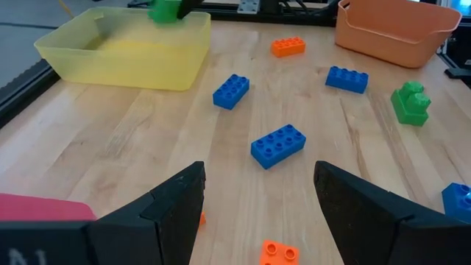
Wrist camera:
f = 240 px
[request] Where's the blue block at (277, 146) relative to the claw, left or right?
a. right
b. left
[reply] a
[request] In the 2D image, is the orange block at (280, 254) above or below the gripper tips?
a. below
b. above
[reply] a
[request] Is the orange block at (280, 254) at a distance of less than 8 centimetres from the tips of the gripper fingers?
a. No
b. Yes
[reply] a
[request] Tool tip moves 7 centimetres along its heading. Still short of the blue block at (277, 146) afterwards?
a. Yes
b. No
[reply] a
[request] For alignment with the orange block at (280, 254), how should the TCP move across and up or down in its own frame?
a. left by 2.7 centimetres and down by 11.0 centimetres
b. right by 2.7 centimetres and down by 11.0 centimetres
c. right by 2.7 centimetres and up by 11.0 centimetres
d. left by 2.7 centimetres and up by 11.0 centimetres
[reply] b
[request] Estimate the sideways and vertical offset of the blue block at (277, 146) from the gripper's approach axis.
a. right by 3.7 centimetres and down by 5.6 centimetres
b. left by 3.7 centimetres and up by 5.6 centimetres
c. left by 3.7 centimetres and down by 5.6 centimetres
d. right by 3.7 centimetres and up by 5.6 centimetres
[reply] a
